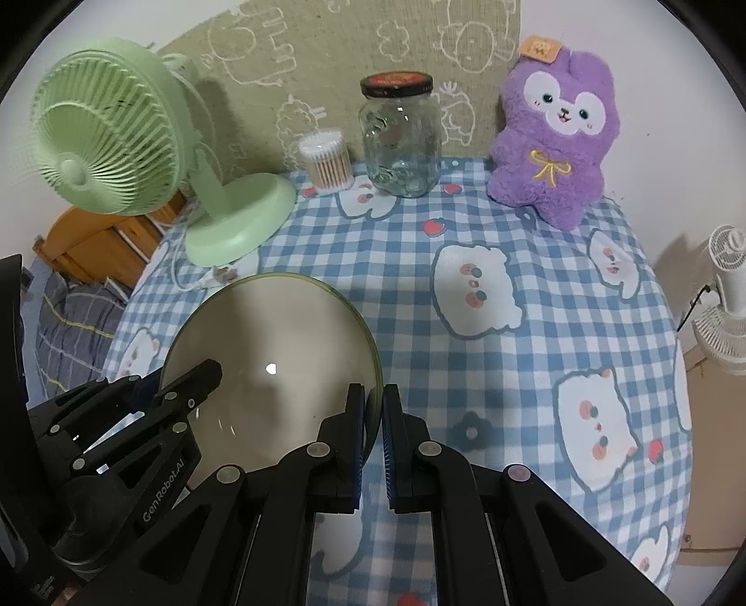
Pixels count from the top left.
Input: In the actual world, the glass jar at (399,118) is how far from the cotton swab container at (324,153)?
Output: ~0.098 m.
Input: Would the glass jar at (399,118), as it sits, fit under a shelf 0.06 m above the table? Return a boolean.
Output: False
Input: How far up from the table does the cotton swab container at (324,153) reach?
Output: ~0.071 m.
